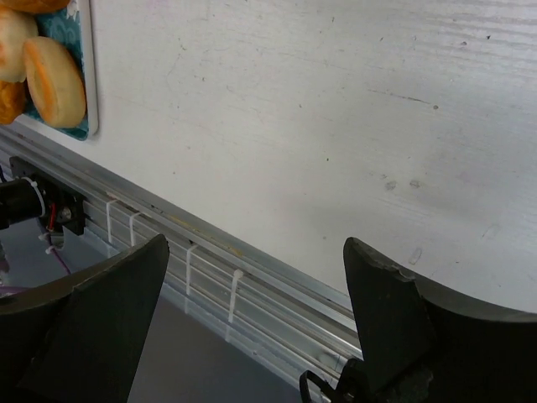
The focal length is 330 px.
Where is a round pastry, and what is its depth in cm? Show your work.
Location: (54, 80)
Edges: (43, 37), (66, 127)
Apparent size = √((66 − 43)² + (127 − 37)²) = 93 px
Physical size ≈ 9.1 cm
Depth = focal length × physical size / apparent size = 330 × 9.1 / 93 = 32.3 cm
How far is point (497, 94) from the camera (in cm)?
17.5
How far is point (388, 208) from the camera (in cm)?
22.7
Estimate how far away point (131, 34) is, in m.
0.312
